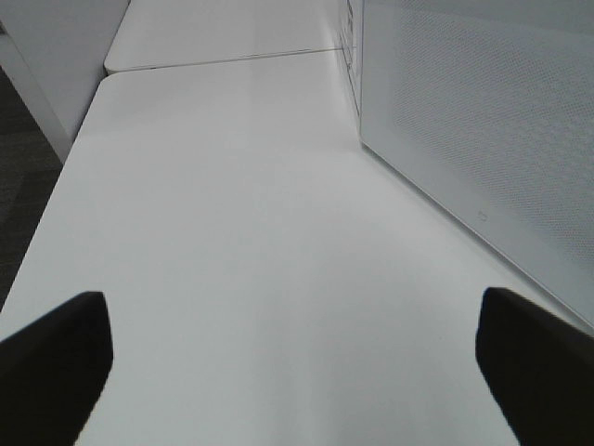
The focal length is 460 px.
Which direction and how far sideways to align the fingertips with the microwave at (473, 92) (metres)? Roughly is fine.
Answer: right: 0.14 metres
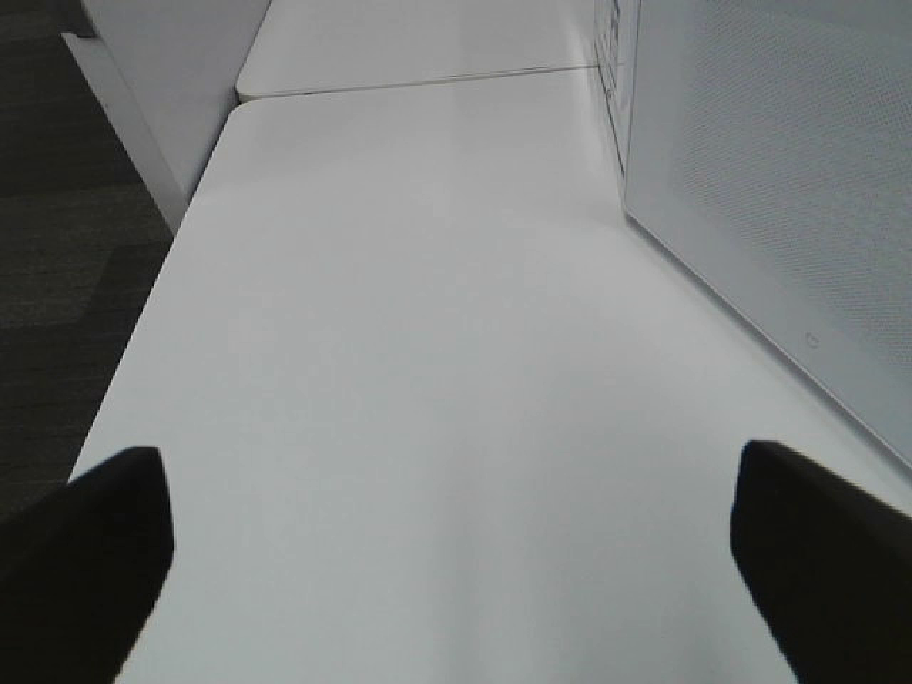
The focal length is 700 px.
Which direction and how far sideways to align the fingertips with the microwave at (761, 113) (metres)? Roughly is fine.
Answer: right: 0.16 metres
